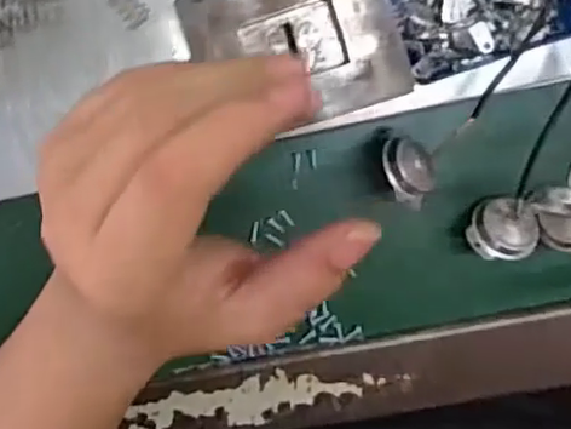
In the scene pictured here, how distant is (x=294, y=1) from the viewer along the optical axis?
285mm

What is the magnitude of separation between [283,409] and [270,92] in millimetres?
211

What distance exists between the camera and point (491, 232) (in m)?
0.345

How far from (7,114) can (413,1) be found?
0.589 ft

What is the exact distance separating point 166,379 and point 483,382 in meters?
0.147

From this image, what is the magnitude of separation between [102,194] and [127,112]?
0.087 ft

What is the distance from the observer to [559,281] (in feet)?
1.225

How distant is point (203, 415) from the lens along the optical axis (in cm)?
36.9

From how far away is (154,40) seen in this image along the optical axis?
12.09 inches

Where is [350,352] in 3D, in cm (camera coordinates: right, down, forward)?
(2.8, 6.3, 36.9)

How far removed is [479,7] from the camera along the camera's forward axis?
0.307 metres

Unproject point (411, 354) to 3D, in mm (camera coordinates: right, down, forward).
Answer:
(56, 63, 371)

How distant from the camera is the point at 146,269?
0.202 m

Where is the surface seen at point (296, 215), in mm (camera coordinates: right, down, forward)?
(4, -1, 354)

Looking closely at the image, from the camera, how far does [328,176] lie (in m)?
0.353

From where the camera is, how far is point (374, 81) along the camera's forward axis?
29.5 centimetres
